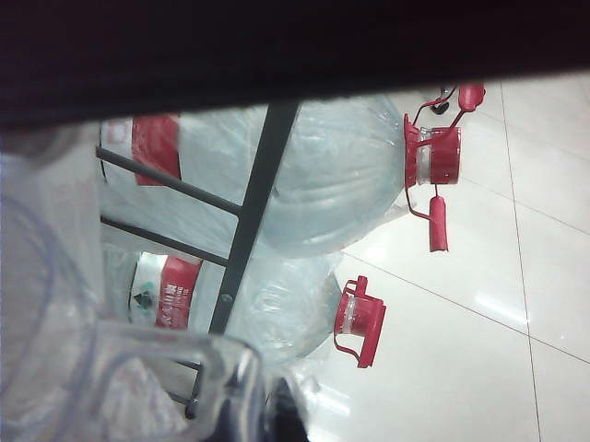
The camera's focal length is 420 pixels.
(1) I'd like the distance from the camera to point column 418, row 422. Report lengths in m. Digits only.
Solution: 0.88
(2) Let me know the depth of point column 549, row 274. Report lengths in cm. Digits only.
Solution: 131
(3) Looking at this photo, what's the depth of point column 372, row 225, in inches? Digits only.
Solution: 18
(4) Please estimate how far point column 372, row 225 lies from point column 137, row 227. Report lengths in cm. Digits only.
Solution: 28
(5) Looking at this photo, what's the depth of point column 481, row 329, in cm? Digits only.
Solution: 109
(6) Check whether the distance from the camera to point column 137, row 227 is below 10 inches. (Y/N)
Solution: N.
